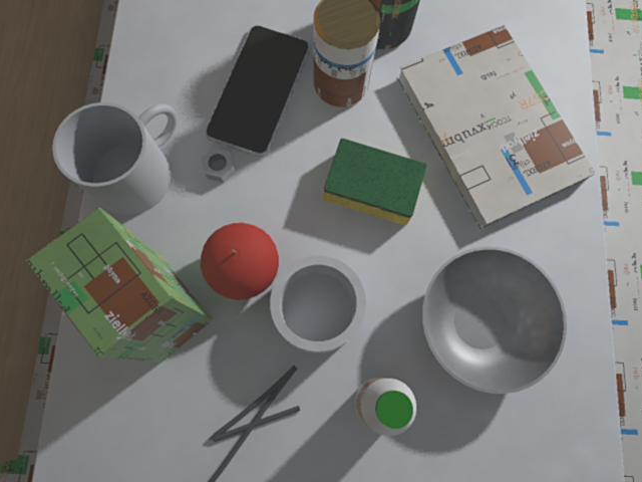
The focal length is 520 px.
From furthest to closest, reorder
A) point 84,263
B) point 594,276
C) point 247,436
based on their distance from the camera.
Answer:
point 594,276
point 247,436
point 84,263

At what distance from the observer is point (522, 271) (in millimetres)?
540

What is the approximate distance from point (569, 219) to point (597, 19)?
1085 mm

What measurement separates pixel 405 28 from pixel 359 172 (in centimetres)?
18.9

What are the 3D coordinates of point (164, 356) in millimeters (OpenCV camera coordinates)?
(-158, 117, 531)

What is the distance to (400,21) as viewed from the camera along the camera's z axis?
1.921ft

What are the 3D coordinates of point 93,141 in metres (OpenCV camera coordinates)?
(-0.241, -0.106, 0.564)

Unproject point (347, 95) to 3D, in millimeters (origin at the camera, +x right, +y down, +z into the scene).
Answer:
(30, -164, 590)

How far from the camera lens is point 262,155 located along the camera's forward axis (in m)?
0.59

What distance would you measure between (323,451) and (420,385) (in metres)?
0.12

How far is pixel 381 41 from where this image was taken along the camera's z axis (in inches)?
24.30

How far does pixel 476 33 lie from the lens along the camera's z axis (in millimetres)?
646

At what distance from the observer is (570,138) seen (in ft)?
1.92

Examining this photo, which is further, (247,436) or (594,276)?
(594,276)

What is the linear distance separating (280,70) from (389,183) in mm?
196

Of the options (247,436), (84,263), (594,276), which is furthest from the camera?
(594,276)

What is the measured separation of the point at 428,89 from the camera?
59.9 cm

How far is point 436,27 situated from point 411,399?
455 mm

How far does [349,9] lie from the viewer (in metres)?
0.51

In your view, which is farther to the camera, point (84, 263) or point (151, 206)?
point (151, 206)

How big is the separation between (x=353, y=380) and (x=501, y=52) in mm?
417

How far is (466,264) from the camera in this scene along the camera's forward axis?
1.789ft
